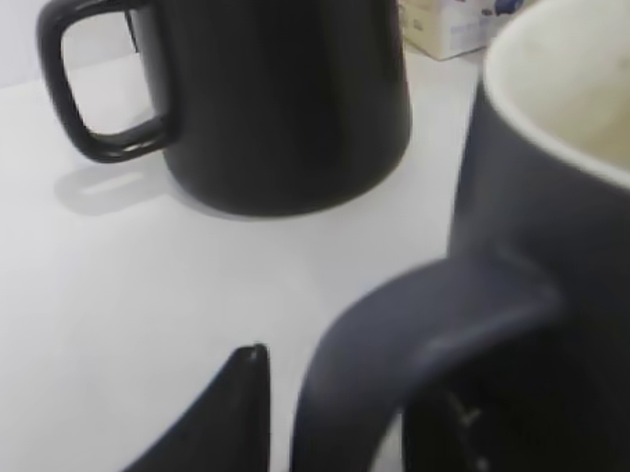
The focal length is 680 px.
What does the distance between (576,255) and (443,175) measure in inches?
5.91

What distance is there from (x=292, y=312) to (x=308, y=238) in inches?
1.28

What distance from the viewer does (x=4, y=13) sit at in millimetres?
331

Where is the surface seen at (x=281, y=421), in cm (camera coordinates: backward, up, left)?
(-15.6, -4.2, 0.8)

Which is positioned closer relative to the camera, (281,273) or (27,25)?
(281,273)

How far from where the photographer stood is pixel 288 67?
0.634ft

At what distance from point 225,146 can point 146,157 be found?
0.068m

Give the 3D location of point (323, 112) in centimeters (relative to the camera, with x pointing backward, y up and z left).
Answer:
(-20.3, 3.7, -0.3)

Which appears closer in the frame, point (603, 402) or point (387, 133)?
point (603, 402)

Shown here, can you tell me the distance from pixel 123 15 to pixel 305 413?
309 mm

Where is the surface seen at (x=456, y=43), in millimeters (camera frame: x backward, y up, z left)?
(-301, 86, -63)

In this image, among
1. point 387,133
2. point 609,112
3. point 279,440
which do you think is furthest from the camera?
point 387,133

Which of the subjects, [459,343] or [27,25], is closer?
[459,343]

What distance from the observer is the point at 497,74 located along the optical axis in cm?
10.4

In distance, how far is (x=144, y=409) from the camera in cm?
16.5

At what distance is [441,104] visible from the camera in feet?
0.890

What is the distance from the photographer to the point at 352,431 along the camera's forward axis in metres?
0.089

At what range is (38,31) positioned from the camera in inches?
7.69

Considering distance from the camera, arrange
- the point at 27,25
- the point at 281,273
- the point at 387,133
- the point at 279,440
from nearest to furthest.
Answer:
the point at 279,440 < the point at 281,273 < the point at 387,133 < the point at 27,25

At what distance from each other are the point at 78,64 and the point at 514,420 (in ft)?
1.048

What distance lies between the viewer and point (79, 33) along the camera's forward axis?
0.349 meters

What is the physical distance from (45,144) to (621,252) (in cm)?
26.1

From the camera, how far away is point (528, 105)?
0.114 meters
